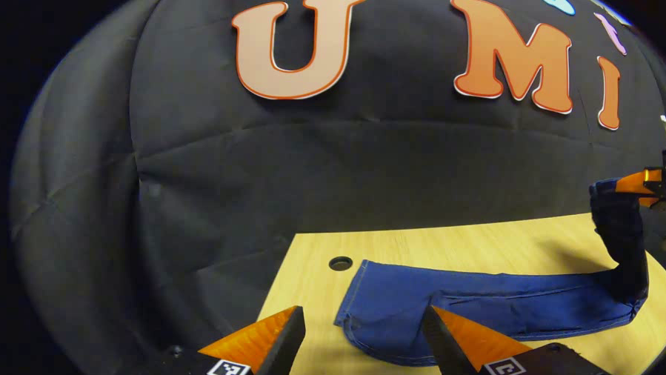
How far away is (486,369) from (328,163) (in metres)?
0.527

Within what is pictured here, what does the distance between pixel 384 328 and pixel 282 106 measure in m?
0.528

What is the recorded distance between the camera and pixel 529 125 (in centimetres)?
41.9

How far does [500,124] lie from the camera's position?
0.439m

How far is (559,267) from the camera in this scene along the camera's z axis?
0.336 metres

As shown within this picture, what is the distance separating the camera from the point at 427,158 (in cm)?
51.7

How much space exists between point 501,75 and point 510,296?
20.65 inches

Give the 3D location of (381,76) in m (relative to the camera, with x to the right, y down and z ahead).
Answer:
(0.092, -0.262, 0.433)

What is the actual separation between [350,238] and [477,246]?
13.45 inches

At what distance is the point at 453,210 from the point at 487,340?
1.865ft

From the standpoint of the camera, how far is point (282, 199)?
1.991ft

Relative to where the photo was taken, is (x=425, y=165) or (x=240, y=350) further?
(x=425, y=165)

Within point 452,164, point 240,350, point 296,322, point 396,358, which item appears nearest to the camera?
point 240,350

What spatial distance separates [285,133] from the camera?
52.1 centimetres

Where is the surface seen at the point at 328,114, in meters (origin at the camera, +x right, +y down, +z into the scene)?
(-0.013, -0.179, 0.492)

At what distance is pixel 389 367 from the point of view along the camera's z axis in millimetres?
239

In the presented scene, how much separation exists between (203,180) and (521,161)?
822 mm

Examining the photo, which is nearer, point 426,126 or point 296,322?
point 296,322

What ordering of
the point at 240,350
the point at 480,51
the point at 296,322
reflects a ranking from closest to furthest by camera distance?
the point at 240,350 → the point at 296,322 → the point at 480,51

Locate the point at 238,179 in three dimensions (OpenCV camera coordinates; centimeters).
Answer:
(-23.8, -2.6, 56.6)

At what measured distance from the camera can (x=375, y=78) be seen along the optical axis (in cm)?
43.8

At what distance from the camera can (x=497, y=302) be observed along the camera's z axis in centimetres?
29.9

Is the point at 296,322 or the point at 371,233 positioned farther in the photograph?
the point at 371,233
